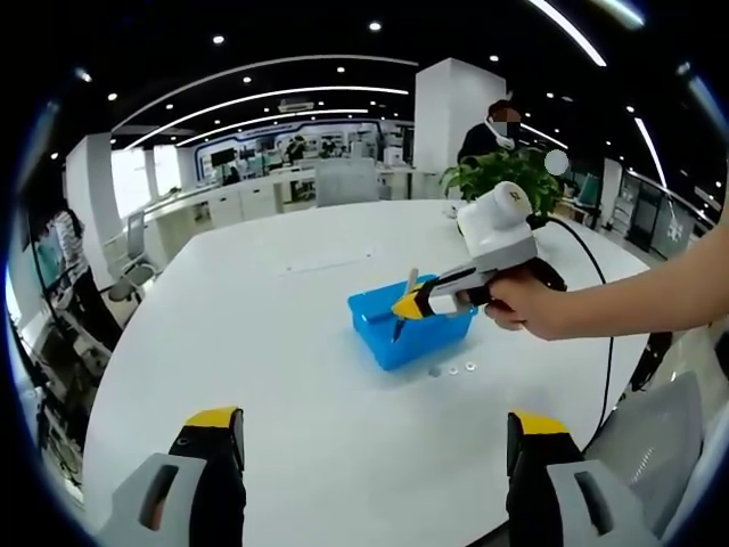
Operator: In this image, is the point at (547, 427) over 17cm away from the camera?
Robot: no
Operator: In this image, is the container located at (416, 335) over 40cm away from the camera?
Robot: no
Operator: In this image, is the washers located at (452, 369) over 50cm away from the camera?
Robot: no
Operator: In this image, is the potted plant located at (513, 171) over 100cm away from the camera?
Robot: no
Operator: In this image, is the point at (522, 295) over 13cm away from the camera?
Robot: yes
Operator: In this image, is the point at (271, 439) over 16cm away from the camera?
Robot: yes
